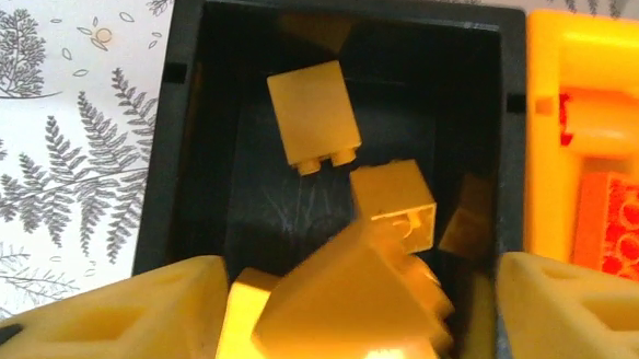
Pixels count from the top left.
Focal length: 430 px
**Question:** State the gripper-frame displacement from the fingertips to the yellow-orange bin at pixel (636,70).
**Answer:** 0.112 metres right, 0.014 metres up and 0.093 metres forward

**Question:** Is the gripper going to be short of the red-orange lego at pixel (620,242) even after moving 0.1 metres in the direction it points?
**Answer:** no

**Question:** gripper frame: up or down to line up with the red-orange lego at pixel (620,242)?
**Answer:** down

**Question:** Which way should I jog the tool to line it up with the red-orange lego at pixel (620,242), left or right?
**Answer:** right

